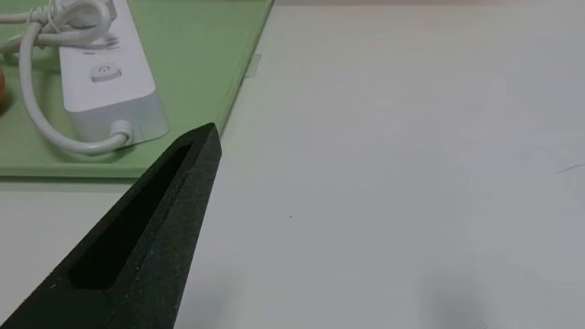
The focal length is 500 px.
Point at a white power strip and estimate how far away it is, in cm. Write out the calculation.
Location: (107, 79)
Endpoints: (61, 67), (140, 42)
Size in the image = √((140 − 61)² + (67 − 42)²) = 83 px
Actual size ≈ 4.8 cm
Depth = focal length × actual size ÷ size in the image = 500 × 4.8 ÷ 83 = 28.9 cm
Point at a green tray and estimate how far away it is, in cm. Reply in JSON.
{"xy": [199, 11], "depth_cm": 41.4}
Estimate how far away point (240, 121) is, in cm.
30.5
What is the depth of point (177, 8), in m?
0.417
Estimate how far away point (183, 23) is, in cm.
39.8
